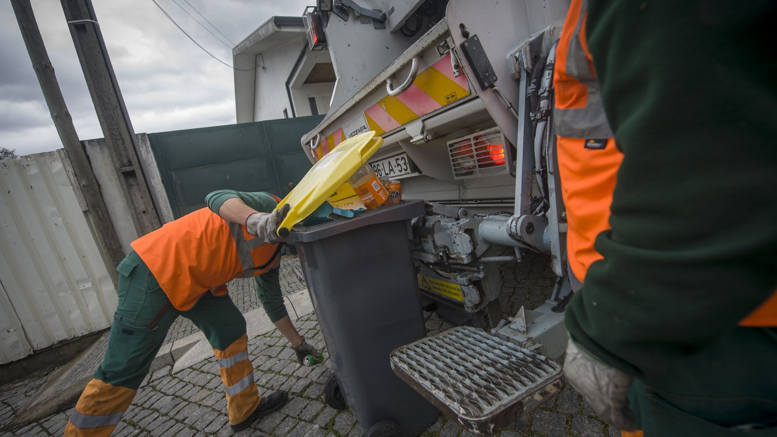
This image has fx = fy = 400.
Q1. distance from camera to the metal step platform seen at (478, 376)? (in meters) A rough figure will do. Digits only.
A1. 1.02

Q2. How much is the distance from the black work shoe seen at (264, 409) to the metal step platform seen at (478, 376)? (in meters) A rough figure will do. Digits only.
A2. 1.15

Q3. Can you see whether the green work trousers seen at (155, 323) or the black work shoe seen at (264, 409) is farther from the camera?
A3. black work shoe

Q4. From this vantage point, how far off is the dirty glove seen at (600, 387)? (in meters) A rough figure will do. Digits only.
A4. 0.62

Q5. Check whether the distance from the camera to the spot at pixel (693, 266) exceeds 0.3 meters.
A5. Yes

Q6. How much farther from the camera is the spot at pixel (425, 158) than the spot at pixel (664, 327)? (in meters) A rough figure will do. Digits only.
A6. 1.44

